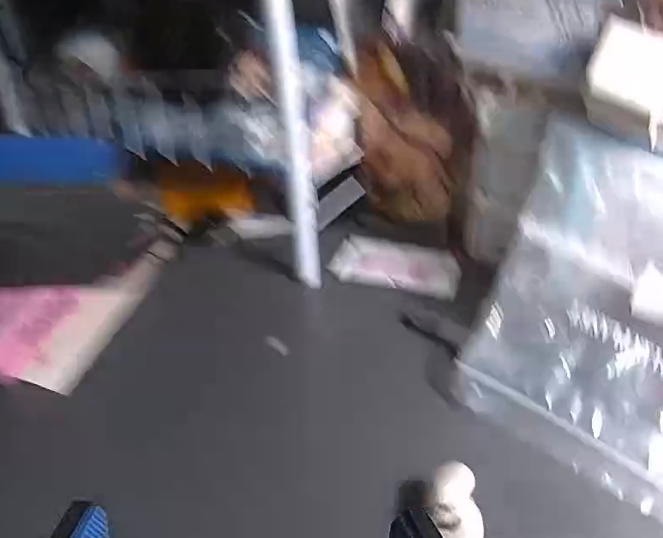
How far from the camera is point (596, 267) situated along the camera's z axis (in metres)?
0.261

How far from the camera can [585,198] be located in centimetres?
26.5

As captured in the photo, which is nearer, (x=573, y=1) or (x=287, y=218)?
(x=573, y=1)

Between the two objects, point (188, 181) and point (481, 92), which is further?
point (188, 181)

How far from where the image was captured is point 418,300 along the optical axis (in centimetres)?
35.1

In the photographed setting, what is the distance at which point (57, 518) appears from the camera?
0.221 m

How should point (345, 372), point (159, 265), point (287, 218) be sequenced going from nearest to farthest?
point (345, 372)
point (159, 265)
point (287, 218)

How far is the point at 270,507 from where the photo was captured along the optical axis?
0.231 m

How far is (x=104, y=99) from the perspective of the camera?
0.400 metres

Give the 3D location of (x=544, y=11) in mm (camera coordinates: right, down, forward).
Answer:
(135, -164, 281)

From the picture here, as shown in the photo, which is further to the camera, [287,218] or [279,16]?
[287,218]

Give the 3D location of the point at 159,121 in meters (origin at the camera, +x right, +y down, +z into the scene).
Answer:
(-0.126, -0.117, 0.381)

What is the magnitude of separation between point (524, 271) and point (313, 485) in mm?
160

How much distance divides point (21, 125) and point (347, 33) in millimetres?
342

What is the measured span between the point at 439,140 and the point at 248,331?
18.7 cm

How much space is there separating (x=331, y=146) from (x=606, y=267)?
0.660 ft

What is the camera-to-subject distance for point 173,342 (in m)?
0.328

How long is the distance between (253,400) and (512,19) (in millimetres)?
286

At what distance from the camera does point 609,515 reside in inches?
8.61

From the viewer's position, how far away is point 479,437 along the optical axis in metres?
0.261

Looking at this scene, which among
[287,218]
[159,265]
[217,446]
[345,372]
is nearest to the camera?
[217,446]

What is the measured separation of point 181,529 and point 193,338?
0.137m

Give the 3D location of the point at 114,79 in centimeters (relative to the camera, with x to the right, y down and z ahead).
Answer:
(-16.4, -16.0, 38.1)
